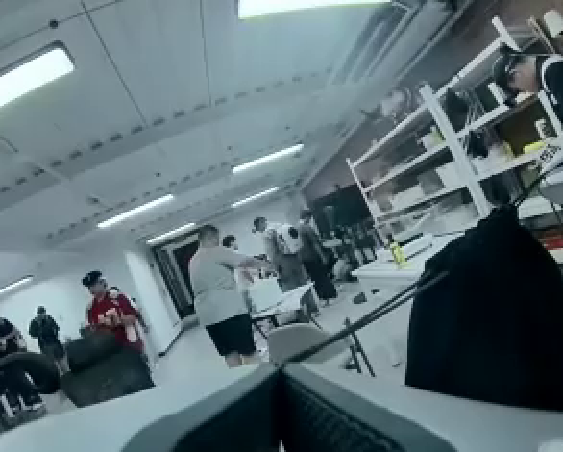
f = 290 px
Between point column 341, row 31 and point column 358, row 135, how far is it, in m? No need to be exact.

2.08m.

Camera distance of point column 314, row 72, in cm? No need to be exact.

314cm.

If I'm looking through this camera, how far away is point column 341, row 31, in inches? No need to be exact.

99in.

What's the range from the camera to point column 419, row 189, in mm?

3147mm.

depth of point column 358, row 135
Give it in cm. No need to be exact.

444cm.

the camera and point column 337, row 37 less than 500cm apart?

Yes.

